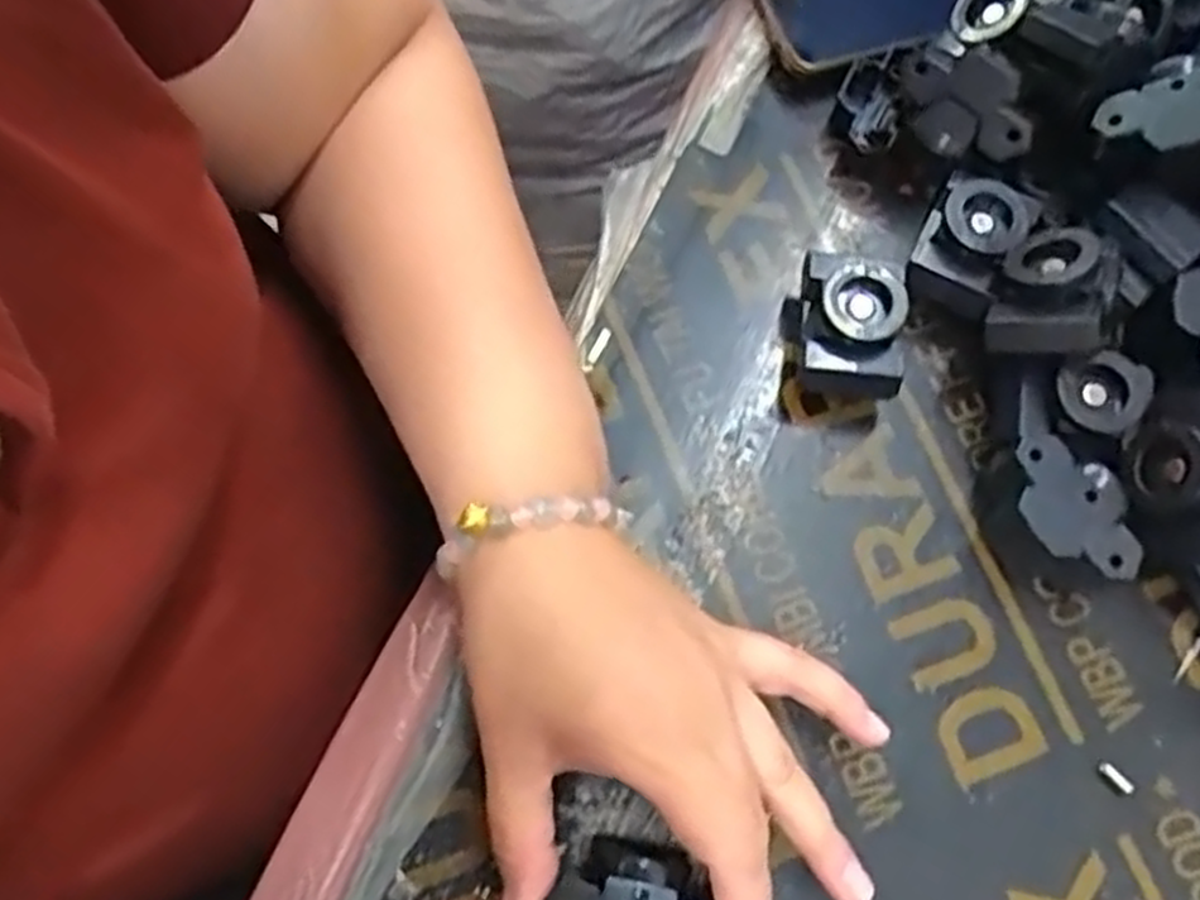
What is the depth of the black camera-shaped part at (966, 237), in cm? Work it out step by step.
Edges: (1002, 181), (937, 302)
Real span ≈ 5.5 cm
Apparent span = √((1002 − 937)² + (302 − 181)²) = 137 px
Focal length ≈ 950 px
Depth = focal length × real span ÷ apparent span = 950 × 5.5 ÷ 137 = 38.1 cm
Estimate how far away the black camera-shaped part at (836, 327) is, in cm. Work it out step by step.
Edges: (843, 253), (843, 425)
Real span ≈ 6.8 cm
Apparent span = 425 − 253 = 172 px
Depth = focal length × real span ÷ apparent span = 950 × 6.8 ÷ 172 = 37.6 cm
